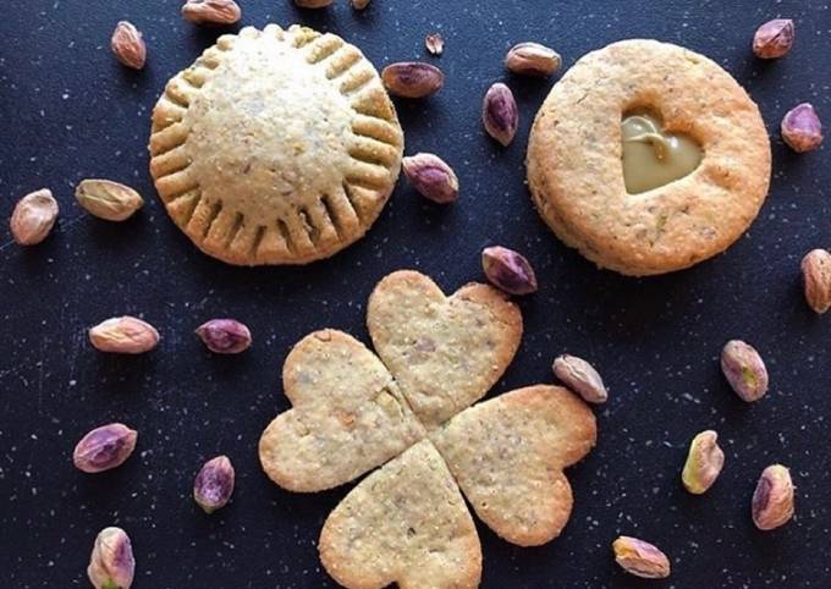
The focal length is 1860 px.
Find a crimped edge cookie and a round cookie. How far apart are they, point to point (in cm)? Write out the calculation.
Crimped edge cookie: pixel (303, 223), depth ≈ 47.7 cm
Round cookie: pixel (275, 147), depth ≈ 46.9 cm
Difference across the image ≈ 2.0 cm
Depth difference = 47.7 - 46.9 = 0.8 cm
Straight-line distance = sqrt(difference across the image^2 + depth difference^2) = sqrt(2.0^2 + 0.8^2) = 2.2 cm
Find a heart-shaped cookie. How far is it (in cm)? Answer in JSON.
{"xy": [335, 416], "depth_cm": 47.5}
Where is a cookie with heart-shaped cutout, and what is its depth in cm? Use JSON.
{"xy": [670, 196], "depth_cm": 46.8}
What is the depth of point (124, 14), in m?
0.501
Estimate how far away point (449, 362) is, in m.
0.478
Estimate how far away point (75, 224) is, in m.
0.489
